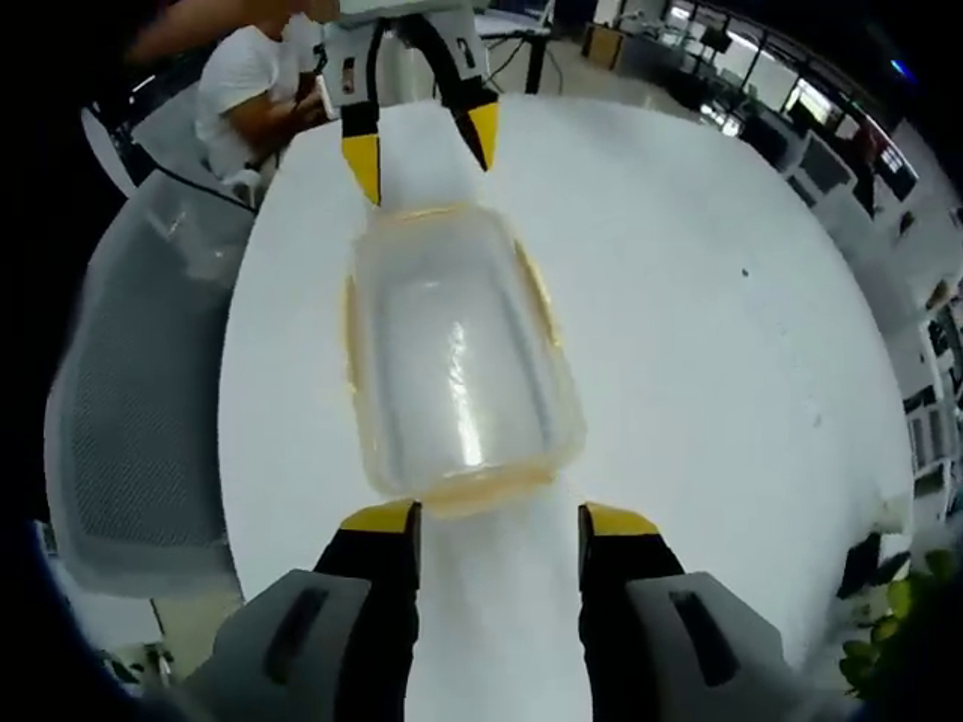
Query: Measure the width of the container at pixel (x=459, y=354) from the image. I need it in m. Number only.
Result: 0.161
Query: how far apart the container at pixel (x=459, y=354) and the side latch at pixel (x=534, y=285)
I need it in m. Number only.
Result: 0.088
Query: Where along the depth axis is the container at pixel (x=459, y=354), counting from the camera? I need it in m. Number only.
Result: 0.231
